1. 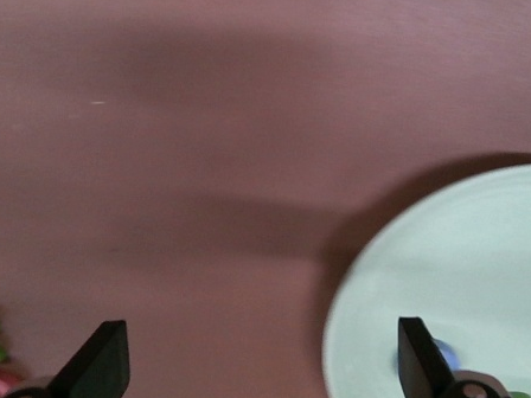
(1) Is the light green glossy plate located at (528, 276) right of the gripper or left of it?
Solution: Right.
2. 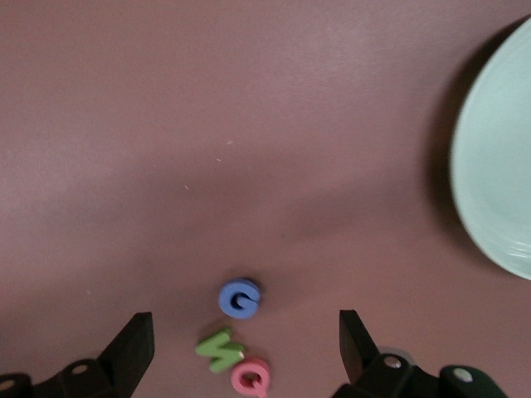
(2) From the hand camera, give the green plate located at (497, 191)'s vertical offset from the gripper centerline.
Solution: 5.8 centimeters up.
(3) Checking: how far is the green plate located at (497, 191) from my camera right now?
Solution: 23.6 centimeters.
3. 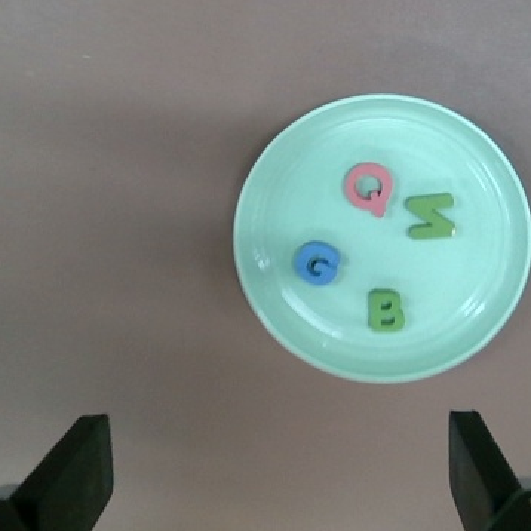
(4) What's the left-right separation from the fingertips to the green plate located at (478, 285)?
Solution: 12.5 centimeters to the right.
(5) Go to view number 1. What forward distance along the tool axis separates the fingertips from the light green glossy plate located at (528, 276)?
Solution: 6.8 centimeters.
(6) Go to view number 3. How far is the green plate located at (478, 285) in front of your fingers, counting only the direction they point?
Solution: 23.6 centimeters.
